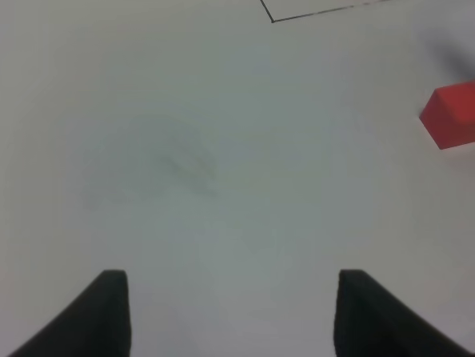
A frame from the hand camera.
> How far forward until the jaws are level with the red cube at pixel (447, 116)? Measure in mm. Roughly is fine. Number only.
299
> quick check: the red cube at pixel (447, 116) left or right of the tool tip
right
